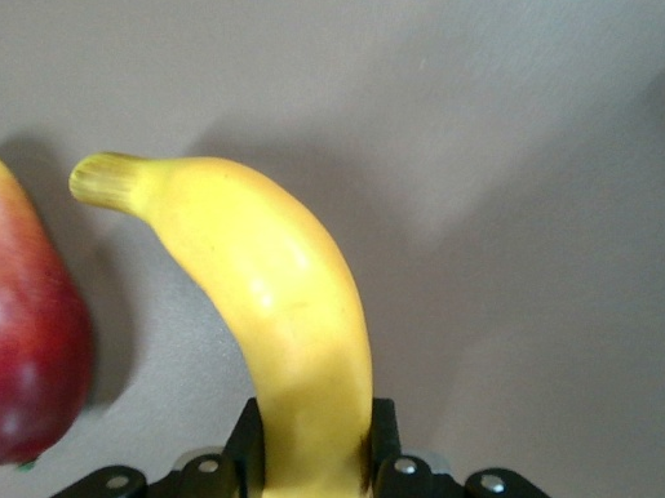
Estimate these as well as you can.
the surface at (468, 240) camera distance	0.201 m
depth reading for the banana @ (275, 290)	0.138 m
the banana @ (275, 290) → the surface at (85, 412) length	0.148 m
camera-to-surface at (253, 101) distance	0.204 m
